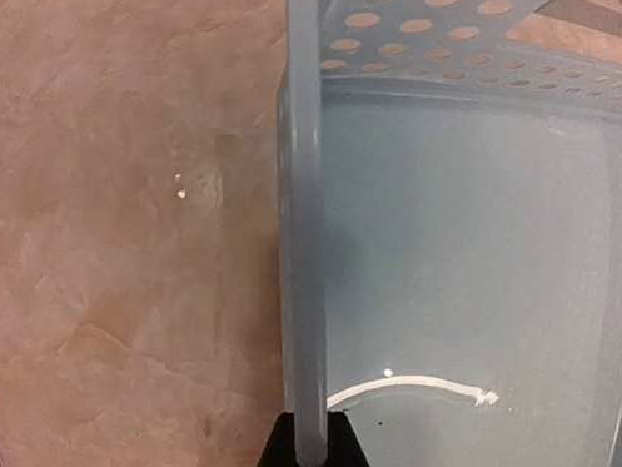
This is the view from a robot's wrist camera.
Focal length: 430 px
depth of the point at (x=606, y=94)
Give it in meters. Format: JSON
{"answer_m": 0.151}

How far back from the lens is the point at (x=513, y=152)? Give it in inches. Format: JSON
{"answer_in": 6.7}

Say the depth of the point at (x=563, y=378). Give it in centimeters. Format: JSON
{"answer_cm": 18.5}

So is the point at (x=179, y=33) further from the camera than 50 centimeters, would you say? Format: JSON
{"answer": false}

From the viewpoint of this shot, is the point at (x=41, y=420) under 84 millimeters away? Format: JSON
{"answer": false}

